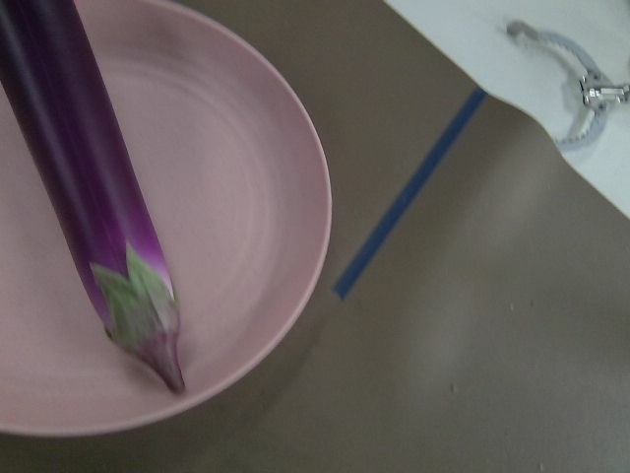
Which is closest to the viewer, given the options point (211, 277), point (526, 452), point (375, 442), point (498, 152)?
point (211, 277)

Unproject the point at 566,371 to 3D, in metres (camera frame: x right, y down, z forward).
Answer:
(0.174, 0.092, 0.316)

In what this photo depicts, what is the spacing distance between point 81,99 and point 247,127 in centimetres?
8.9

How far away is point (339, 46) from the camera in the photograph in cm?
30.3

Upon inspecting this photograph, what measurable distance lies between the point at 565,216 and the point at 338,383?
0.213 m

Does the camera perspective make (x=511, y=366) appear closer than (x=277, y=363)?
No

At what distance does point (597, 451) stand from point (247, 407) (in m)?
0.247

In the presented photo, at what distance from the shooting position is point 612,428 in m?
0.322

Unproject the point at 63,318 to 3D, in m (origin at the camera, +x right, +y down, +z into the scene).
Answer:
(-0.121, 0.038, 0.220)

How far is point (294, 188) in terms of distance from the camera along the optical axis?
259mm

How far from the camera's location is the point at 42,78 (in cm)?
19.8

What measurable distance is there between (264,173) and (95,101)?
0.305ft

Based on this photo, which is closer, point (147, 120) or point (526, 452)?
point (147, 120)

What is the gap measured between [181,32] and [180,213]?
3.88 inches

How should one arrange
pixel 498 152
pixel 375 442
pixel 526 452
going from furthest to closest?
pixel 498 152, pixel 526 452, pixel 375 442

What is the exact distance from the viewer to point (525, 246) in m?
0.323

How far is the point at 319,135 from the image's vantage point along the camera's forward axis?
0.940ft

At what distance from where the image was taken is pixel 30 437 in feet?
0.707

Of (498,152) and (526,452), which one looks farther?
(498,152)

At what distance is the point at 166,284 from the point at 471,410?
203mm

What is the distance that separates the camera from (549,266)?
1.071ft

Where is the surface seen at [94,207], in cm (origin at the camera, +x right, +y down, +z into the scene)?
(-9.8, -1.4, 20.2)

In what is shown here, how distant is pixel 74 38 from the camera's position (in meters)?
0.205
